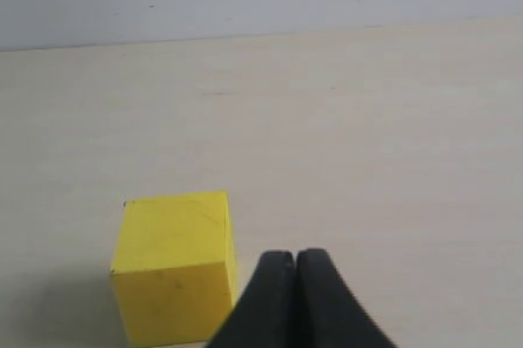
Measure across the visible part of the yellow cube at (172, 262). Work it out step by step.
Actual span: about 7.9 cm
Edge pixels: (165, 195), (181, 342)
Span in pixels = sqrt((181 - 165)^2 + (342 - 195)^2) = 148 px
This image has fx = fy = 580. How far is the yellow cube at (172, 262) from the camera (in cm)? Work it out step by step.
Distance = focal length * actual span / span in pixels = 580 * 7.9 / 148 = 31.0 cm
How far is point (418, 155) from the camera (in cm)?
44.5
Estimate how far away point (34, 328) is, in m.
0.321
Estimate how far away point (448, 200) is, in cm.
39.9
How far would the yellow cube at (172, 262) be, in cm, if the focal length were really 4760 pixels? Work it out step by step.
Distance = focal length * actual span / span in pixels = 4760 * 7.9 / 148 = 254.1 cm
